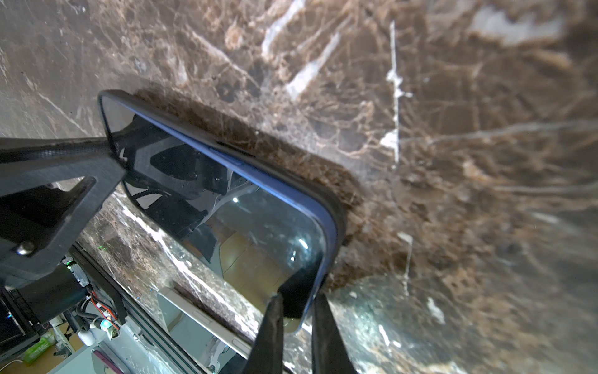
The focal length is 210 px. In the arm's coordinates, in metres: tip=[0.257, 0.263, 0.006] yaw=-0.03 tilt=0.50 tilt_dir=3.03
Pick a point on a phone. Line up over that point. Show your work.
Phone: at (260, 222)
Going straight down, the gripper lands at: (297, 304)
Gap right in the picture ≈ -0.020 m
Gap up in the picture ≈ 0.033 m
Picture right, in the arm's axes = (cos(yaw), sin(yaw)) = (cos(-0.03), sin(-0.03)) = (1.000, -0.030)
Picture up, in the arm's axes = (-sin(yaw), cos(yaw)) = (0.030, 1.000)
Move = gap right × picture right + gap up × picture up = -0.020 × (1.000, -0.030) + 0.033 × (0.030, 1.000) = (-0.019, 0.034) m
New position = tip + move = (0.257, 0.263) + (-0.019, 0.034) = (0.238, 0.297) m
Length of the move = √((-0.019)² + 0.034²) = 0.039 m
Lined up before moving (within 0.02 m)? 0.039 ≥ 0.02, so no
